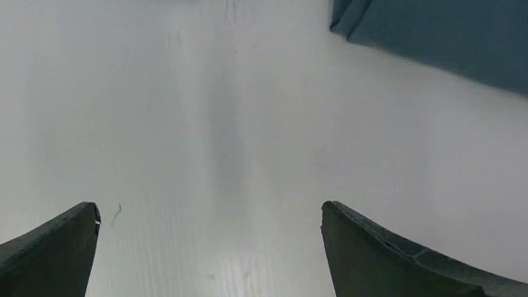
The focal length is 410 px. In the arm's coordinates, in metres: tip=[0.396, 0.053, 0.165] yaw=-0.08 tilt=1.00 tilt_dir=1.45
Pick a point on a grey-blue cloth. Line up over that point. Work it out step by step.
Grey-blue cloth: pixel (473, 2)
Where the gripper would land: (196, 209)
Gap right in the image ≈ 0.186 m
Gap up in the image ≈ 0.140 m
Image right, in the arm's axes = (cos(yaw), sin(yaw)) = (cos(-0.08), sin(-0.08)) = (0.997, -0.080)
Image up, in the arm's axes = (-sin(yaw), cos(yaw)) = (0.080, 0.997)
Move = gap right × image right + gap up × image up = 0.186 × (0.997, -0.080) + 0.140 × (0.080, 0.997) = (0.197, 0.125) m
New position = tip + move = (0.396, 0.053) + (0.197, 0.125) = (0.593, 0.178) m
Distance to move = √(0.197² + 0.125²) = 0.233 m
Already lined up (within 0.02 m)? 0.233 ≥ 0.02, so no
